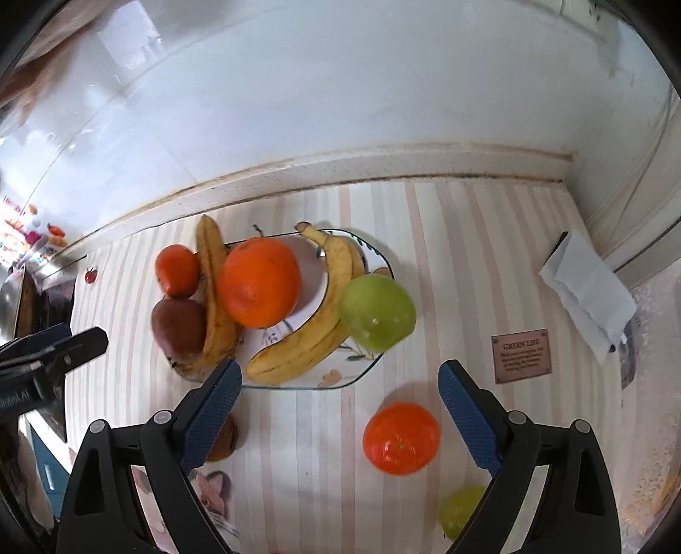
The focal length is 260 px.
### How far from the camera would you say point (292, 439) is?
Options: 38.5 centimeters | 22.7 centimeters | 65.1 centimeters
22.7 centimeters

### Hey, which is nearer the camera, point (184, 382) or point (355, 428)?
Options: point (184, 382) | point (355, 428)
point (355, 428)

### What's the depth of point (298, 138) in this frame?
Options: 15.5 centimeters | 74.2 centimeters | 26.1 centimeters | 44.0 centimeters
26.1 centimeters

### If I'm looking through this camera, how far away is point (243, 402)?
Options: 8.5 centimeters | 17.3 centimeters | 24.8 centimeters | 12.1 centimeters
24.8 centimeters

